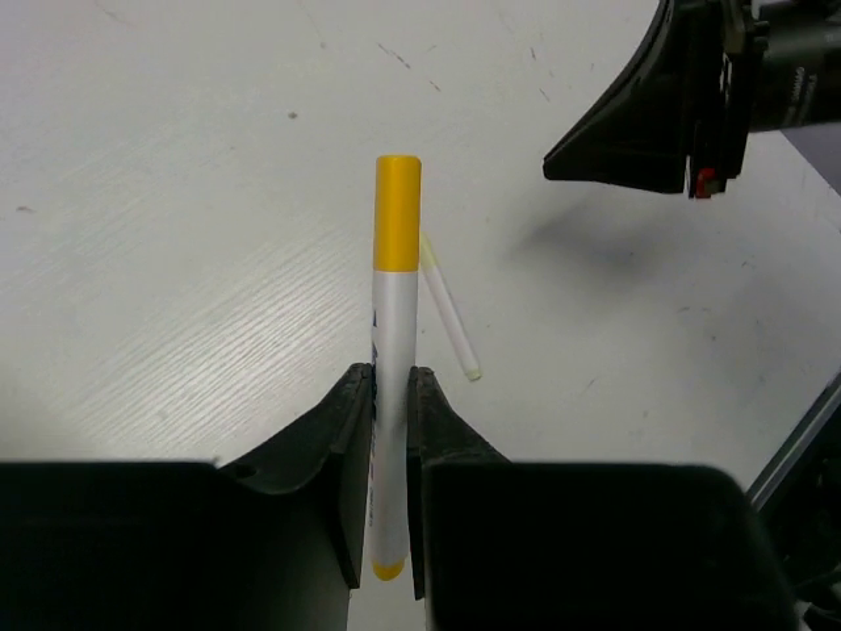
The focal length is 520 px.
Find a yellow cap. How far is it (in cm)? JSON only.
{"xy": [398, 171], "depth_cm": 13.6}
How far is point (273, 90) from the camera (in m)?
0.423
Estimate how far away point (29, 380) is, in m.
0.343
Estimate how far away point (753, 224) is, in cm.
48.9
